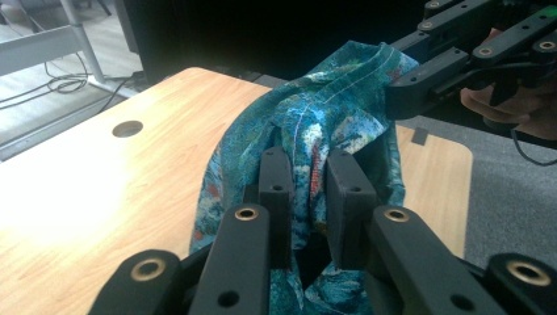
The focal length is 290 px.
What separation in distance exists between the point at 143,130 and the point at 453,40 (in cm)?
45.4

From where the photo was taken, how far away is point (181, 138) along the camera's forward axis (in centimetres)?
46.3

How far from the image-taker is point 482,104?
20.7 centimetres

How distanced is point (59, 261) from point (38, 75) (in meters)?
2.30

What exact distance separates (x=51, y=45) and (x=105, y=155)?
65.38 inches

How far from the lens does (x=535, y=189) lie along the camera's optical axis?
1229 millimetres

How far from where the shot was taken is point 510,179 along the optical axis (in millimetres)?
1273

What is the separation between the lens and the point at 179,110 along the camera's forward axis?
1.717ft

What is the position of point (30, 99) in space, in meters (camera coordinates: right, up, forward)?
(-1.534, 0.363, 1.752)

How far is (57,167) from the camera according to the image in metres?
0.41

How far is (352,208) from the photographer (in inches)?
2.84

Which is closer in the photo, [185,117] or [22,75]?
[185,117]

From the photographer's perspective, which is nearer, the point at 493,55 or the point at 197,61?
the point at 493,55

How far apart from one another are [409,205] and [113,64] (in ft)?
7.74

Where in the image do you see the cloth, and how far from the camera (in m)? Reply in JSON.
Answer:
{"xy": [315, 112], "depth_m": 0.104}

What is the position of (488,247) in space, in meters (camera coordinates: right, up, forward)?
(0.756, -0.324, 1.019)

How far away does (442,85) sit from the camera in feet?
0.46

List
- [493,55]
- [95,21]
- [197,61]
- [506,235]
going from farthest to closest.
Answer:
[95,21], [197,61], [506,235], [493,55]
